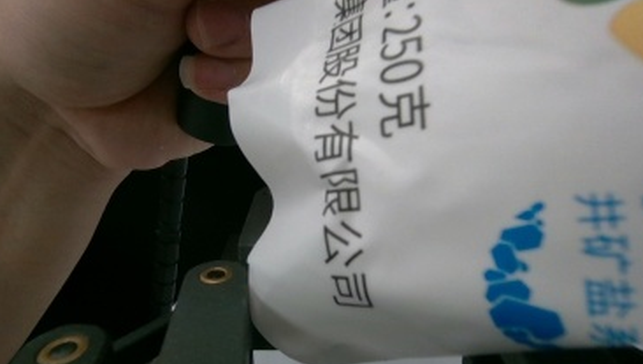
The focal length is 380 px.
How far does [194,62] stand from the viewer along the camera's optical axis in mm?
136

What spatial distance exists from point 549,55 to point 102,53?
0.124m

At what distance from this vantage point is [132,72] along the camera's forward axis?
130 millimetres

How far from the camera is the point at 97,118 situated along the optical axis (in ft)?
0.466

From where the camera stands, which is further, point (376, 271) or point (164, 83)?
point (164, 83)

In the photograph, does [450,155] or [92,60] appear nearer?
[450,155]

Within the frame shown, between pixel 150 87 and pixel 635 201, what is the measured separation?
147 millimetres

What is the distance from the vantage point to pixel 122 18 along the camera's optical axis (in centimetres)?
11.3

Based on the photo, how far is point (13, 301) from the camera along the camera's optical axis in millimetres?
186

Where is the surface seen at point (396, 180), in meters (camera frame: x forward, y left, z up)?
(0.058, -0.011, 0.000)

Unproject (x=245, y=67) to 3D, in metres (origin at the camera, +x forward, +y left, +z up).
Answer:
(0.138, 0.028, 0.041)

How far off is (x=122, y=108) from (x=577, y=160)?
0.480ft

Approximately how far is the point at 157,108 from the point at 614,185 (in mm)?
146

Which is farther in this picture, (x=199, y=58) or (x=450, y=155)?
(x=199, y=58)

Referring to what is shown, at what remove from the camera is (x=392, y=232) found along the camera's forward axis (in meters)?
0.059

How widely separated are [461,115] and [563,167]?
0.047 ft

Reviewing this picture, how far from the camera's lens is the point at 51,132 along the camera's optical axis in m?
0.155

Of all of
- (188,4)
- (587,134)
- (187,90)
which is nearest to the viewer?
(587,134)

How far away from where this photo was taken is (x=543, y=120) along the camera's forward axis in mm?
49

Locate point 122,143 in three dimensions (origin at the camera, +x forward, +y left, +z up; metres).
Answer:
(0.148, 0.079, 0.015)

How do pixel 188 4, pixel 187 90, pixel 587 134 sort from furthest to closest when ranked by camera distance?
pixel 187 90, pixel 188 4, pixel 587 134

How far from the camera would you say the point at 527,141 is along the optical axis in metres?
0.050

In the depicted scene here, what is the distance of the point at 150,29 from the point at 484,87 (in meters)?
0.106
